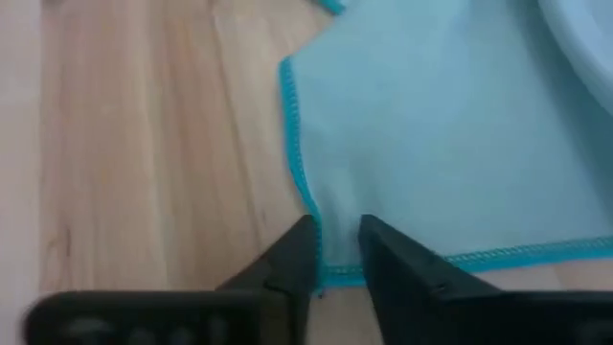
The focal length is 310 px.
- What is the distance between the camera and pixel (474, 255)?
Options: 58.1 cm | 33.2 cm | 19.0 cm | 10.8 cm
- 10.8 cm
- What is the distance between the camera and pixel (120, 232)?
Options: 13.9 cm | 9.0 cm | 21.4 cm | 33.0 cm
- 9.0 cm
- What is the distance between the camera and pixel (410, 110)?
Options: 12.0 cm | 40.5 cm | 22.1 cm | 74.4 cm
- 12.0 cm
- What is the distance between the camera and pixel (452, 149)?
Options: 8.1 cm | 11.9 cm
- 11.9 cm
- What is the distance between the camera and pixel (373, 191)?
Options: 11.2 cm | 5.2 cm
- 11.2 cm
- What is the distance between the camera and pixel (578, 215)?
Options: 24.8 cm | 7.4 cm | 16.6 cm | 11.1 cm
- 11.1 cm
